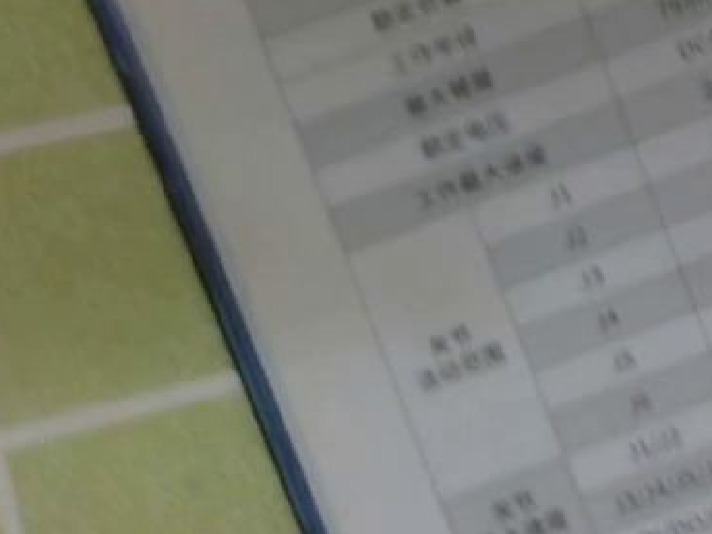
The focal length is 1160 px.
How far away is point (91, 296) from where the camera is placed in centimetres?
18.9

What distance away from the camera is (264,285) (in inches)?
7.55

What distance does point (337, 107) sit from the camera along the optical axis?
197 mm

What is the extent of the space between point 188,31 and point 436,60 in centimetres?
4.1

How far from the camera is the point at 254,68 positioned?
196 millimetres

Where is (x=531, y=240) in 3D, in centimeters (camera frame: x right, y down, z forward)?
(2.9, -0.4, 19.7)

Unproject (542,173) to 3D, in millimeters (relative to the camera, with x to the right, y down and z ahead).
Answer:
(31, -16, 198)

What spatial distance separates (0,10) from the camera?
0.631 ft

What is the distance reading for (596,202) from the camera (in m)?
0.199

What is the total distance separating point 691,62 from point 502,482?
0.257 feet

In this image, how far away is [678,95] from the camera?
20.2 centimetres

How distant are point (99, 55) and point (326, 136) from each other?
3.9 centimetres

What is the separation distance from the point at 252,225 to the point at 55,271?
0.033 m

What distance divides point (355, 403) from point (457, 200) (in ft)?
0.125

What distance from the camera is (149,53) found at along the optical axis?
194mm

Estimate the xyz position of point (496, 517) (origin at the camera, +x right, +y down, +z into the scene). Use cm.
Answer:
(2.3, 4.1, 19.0)

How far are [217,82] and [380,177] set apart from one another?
0.031 meters

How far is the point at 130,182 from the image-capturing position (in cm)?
19.2
